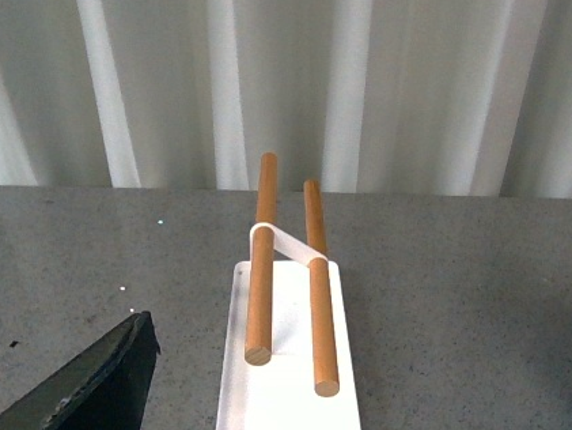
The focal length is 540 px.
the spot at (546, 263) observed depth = 59.7 cm
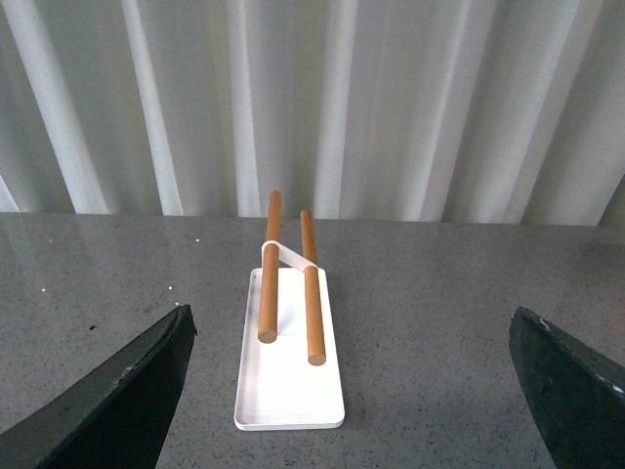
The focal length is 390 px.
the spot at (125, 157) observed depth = 70.7 cm
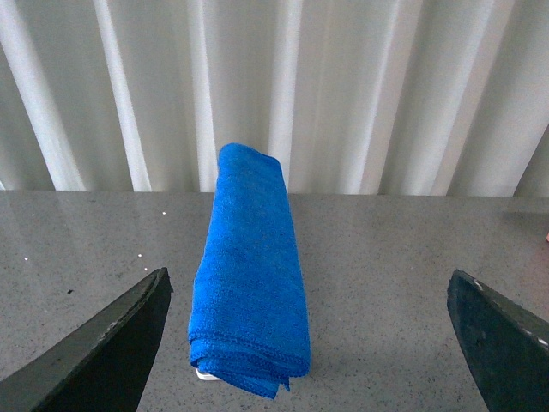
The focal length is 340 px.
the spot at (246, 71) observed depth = 61.6 cm
